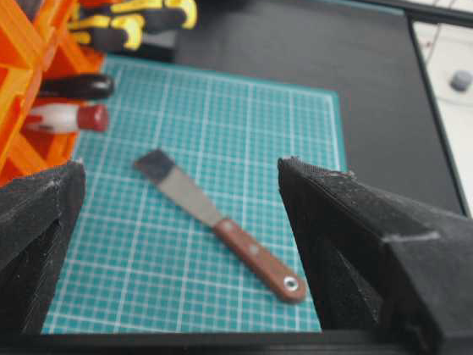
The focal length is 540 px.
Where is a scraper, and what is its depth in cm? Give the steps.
Location: (215, 220)
Edges: (145, 155), (302, 300)
Apparent size = sqrt((302 - 145)**2 + (300 - 155)**2) = 214 px
Real size ~ 21.2 cm
Depth = focal length * real size / apparent size = 540 * 21.2 / 214 = 53.5 cm
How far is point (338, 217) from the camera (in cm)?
10.8
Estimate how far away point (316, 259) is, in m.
0.135
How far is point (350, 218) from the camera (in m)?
0.101
